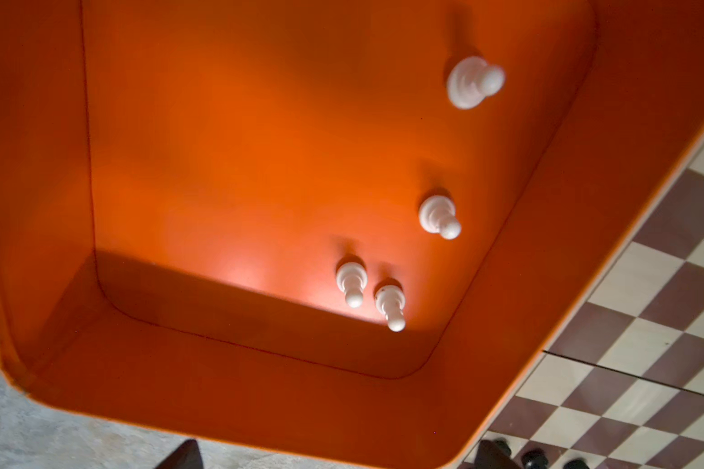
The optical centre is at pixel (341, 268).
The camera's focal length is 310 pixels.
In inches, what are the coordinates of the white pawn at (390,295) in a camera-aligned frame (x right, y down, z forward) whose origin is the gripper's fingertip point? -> (1.1, -1.7, 2.3)
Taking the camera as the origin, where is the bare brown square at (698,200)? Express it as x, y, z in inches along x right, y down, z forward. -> (5.9, -1.2, 5.0)
